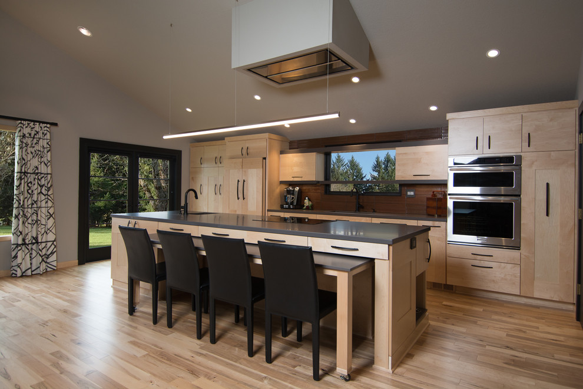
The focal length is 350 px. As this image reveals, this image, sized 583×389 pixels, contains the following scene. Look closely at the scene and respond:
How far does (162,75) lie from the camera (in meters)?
5.21

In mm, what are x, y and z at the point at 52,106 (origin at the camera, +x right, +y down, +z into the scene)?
(-3474, -1269, 5145)

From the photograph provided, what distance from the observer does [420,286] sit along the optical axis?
129 inches

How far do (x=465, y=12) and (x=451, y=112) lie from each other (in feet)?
4.53

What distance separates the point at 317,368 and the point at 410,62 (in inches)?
124

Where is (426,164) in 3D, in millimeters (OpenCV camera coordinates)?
(1780, -401, 4688)

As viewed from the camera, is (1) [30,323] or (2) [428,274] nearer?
(1) [30,323]

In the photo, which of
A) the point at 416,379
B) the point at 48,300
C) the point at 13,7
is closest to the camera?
the point at 416,379

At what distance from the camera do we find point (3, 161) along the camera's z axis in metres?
4.86

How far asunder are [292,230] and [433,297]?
2167 mm

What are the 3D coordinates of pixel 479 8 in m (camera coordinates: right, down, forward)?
(1.60, -1.59, 3.03)

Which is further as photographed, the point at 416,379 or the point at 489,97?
the point at 489,97

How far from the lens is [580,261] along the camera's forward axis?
3.44 m

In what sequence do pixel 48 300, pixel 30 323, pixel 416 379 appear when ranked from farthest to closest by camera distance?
pixel 48 300 > pixel 30 323 > pixel 416 379

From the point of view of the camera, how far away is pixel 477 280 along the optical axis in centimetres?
403

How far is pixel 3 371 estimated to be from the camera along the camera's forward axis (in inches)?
90.9

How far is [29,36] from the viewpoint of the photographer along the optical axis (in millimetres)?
4895

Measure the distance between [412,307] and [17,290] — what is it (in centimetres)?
438

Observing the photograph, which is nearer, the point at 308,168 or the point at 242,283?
the point at 242,283

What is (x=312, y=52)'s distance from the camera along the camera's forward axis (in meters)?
3.22

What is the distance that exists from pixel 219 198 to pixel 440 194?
3795 millimetres

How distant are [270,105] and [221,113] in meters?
0.98

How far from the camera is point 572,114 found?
3547mm
